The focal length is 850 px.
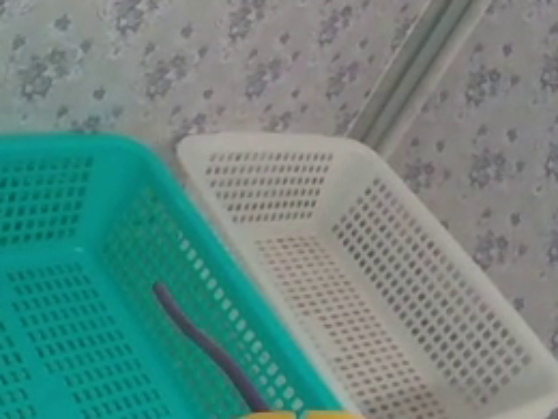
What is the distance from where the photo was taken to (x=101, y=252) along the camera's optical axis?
2.415ft

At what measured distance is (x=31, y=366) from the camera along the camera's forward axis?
2.070 feet

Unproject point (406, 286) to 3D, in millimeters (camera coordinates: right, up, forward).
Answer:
(130, -77, 862)

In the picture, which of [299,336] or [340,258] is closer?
[299,336]

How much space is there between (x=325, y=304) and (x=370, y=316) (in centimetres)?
5.2

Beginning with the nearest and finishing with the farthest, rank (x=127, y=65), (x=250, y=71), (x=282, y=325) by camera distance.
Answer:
(x=282, y=325) → (x=127, y=65) → (x=250, y=71)

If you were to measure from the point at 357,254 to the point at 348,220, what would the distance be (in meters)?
0.039

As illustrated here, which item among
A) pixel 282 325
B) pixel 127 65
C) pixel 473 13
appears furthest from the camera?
pixel 473 13

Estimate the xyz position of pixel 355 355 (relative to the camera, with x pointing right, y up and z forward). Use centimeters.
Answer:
(7.2, -13.6, 80.5)

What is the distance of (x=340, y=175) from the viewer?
90.9 centimetres

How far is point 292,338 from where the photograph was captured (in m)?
0.633

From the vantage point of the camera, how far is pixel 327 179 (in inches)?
35.77

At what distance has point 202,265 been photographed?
0.668 m

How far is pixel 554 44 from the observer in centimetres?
81.3

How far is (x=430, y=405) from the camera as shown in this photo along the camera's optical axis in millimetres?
801

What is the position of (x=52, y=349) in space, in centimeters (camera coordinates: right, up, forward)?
(-17.2, -10.5, 65.0)

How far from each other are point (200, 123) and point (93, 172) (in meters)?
0.125

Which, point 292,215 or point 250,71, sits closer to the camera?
point 250,71

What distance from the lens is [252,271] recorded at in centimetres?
67.2

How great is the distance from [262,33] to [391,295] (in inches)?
11.97

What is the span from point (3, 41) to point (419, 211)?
452 mm

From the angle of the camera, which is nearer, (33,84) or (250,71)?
(33,84)

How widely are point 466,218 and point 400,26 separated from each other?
0.707 feet
